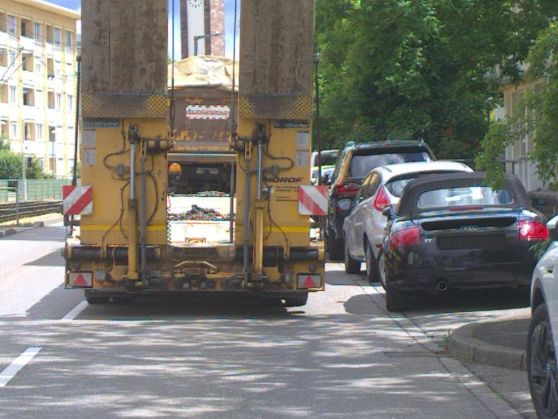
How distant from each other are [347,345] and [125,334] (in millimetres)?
2231

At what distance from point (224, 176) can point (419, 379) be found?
56.7 feet

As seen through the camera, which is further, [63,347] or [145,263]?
[145,263]

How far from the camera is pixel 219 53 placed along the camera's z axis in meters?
32.0

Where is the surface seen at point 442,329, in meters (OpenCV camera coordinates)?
(1.47, 1.07, 19.54)

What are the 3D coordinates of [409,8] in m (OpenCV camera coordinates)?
(2.71, -4.14, 45.24)

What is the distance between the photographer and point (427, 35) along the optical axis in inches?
1817

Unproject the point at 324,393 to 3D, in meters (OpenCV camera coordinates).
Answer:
(0.30, 1.21, 14.45)

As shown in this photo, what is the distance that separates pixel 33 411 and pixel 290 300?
9.26 m

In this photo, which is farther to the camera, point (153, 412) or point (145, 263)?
point (145, 263)

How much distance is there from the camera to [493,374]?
15.6 m

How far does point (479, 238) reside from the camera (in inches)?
850

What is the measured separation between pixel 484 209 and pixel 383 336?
346 centimetres

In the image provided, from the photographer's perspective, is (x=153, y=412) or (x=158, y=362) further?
(x=158, y=362)

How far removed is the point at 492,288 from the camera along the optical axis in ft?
70.7

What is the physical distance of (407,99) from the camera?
47.6 meters

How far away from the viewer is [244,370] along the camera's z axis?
15.9 meters

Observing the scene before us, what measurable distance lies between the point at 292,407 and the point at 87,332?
5882mm

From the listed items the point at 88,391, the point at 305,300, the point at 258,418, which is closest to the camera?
the point at 258,418

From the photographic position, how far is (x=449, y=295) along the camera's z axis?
2147 centimetres

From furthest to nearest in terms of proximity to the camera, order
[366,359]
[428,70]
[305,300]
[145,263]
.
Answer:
[428,70]
[305,300]
[145,263]
[366,359]

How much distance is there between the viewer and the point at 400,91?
4726 cm

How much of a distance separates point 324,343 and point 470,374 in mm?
2920
